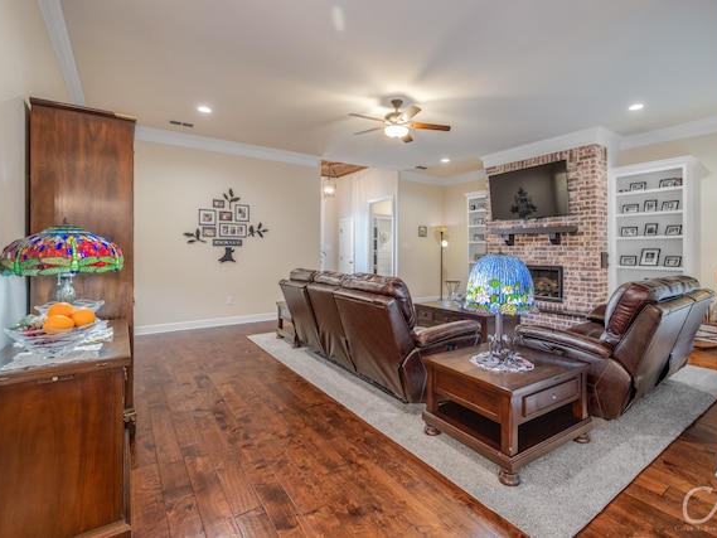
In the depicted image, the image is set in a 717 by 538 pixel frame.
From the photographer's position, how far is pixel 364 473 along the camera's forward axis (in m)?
1.91

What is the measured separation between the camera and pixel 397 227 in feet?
25.5

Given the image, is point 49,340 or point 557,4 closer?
point 49,340

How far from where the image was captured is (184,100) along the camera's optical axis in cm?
414

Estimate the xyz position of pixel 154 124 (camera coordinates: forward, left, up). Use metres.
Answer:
(4.96, 2.81, 2.00)

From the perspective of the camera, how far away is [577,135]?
5140mm

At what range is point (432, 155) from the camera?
21.0 ft

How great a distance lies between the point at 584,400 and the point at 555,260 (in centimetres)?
393

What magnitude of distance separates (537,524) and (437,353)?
3.91 feet

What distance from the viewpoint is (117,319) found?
223cm

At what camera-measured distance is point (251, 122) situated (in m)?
4.82

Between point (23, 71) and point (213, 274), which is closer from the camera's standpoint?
point (23, 71)

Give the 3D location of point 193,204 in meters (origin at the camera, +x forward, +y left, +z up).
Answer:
(5.52, 2.54, 0.99)

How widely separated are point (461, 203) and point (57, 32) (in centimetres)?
712

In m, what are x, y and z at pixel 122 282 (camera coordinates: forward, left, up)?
(2.26, 1.48, -0.09)

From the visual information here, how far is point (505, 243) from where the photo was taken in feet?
20.5

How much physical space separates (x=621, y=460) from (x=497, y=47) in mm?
3185

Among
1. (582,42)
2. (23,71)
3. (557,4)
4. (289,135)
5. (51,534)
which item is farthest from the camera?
(289,135)

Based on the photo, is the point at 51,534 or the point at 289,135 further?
the point at 289,135

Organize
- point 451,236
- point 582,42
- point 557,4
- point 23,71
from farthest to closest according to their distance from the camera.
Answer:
point 451,236 > point 582,42 > point 557,4 > point 23,71

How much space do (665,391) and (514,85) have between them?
322 centimetres

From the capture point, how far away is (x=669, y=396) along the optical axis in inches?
110

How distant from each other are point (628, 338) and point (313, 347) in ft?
9.45
